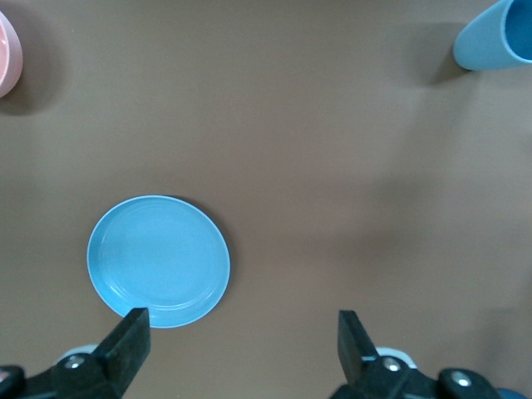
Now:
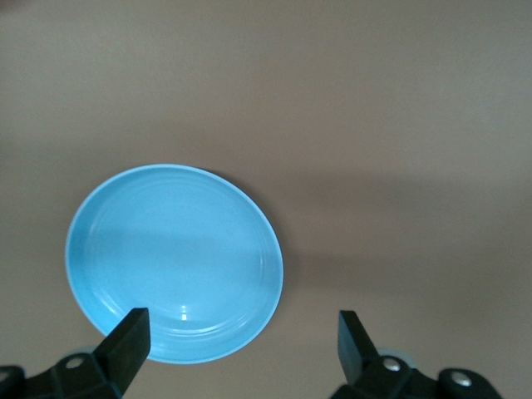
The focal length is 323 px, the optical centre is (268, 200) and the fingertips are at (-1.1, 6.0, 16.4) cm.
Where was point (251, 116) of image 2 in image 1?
[200, 159]
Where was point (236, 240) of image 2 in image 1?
[198, 241]
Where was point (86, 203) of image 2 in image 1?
[97, 225]
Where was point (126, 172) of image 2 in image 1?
[122, 203]
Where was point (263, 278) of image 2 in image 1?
[218, 266]
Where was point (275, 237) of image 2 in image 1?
[222, 237]
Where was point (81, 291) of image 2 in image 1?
[99, 284]
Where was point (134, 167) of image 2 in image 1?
[127, 199]
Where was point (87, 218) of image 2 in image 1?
[99, 235]
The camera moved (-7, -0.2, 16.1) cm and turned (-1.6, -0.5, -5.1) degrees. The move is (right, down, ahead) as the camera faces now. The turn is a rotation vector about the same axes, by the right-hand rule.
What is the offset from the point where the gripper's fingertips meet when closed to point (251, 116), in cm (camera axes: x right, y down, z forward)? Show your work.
In image 1: (200, 159)
Lens distortion: small
Corrected for the turn = (200, 159) rotated by (1.6, 0.5, 5.1) degrees = (207, 144)
Disparity in x = 207 - 251 = -44 px
Pixels from centre = 207 - 268 = -61 px
Depth = (focal length * move right - pixels from centre * move ahead) / disparity = (323 * (-7) - (-61) * 16.1) / (-44) = (-2261 - (-982.1)) / (-44) = -1278.9 / (-44) = 29.1 cm
Right of the camera = (x - centre x) * depth / focal length = (251 - 268) * 29.1 / 323 = -1.5 cm
Down from the camera = (y - centre y) * depth / focal length = (116 - 200) * 29.1 / 323 = -7.6 cm
Offset = (right, down, depth) - fingertips = (-1.5, -7.6, 29.1) - (-1.1, 6.0, 16.4) = (-0.4, -13.6, 12.7) cm
Is that point where the fingertips would close? no
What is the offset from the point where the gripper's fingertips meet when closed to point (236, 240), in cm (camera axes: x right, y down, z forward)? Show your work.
In image 1: (198, 241)
Lens distortion: small
Corrected for the turn = (198, 241) rotated by (1.6, 0.5, 5.1) degrees = (198, 226)
Disparity in x = 198 - 236 = -38 px
Pixels from centre = 198 - 268 = -70 px
Depth = (focal length * move right - pixels from centre * move ahead) / disparity = (323 * (-7) - (-70) * 16.1) / (-38) = (-2261 - (-1127)) / (-38) = -1134 / (-38) = 29.8 cm
Right of the camera = (x - centre x) * depth / focal length = (236 - 268) * 29.8 / 323 = -3.0 cm
Down from the camera = (y - centre y) * depth / focal length = (240 - 200) * 29.8 / 323 = 3.7 cm
Offset = (right, down, depth) - fingertips = (-3.0, 3.7, 29.8) - (-1.1, 6.0, 16.4) = (-1.9, -2.3, 13.4) cm
Is that point where the fingertips would close? no
